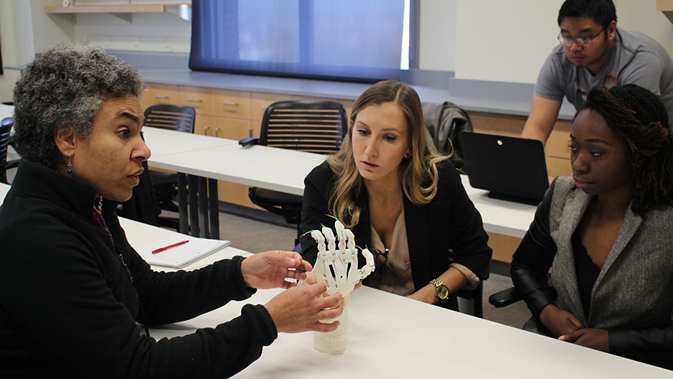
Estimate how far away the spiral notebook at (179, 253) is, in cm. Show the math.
Edge pixels: (138, 251), (230, 241)
True size ≈ 27.6 cm
Apparent size = √((230 - 138)² + (251 - 241)²) = 93 px
Focal length ≈ 630 px
Distance from the camera = focal length · true size / apparent size = 630 · 27.6 / 93 = 187.0 cm
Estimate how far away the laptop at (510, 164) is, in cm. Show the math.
Edge pixels: (463, 168), (547, 168)
True size ≈ 30.4 cm
Apparent size = 547 - 463 = 84 px
Distance from the camera = focal length · true size / apparent size = 630 · 30.4 / 84 = 228.0 cm
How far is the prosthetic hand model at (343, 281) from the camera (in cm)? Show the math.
Edge pixels: (337, 218), (340, 354)
True size ≈ 28.8 cm
Apparent size = √((340 - 337)² + (354 - 218)²) = 136 px
Distance from the camera = focal length · true size / apparent size = 630 · 28.8 / 136 = 133.4 cm
